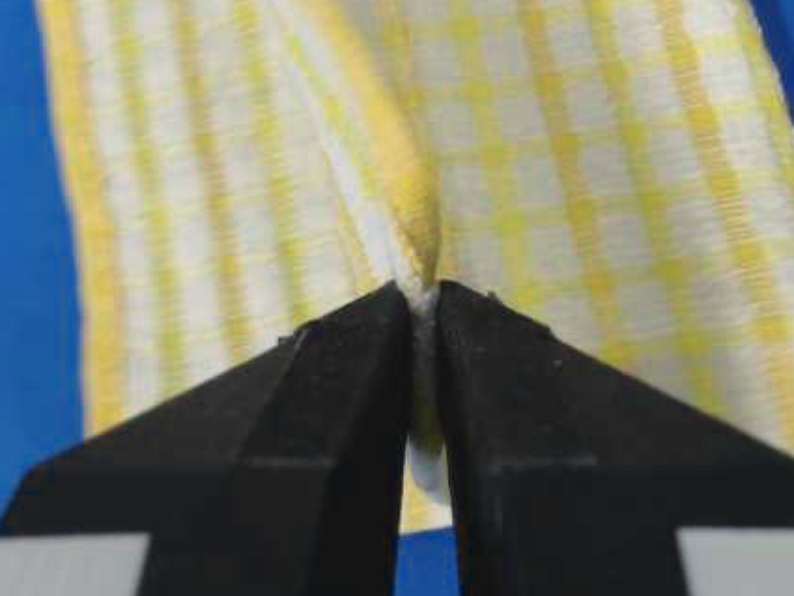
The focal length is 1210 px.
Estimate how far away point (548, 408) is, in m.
0.099
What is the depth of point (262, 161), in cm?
23.1
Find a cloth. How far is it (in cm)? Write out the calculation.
Pixel: (415, 45)
Opposite edges: (61, 161), (786, 104)
Span in the image = sqrt((786 - 61)**2 + (161 - 104)**2) = 727 px
True span ~ 13.9 cm
Depth = focal length * true span / span in the image = 1210 * 13.9 / 727 = 23.1 cm
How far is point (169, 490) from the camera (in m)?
0.080
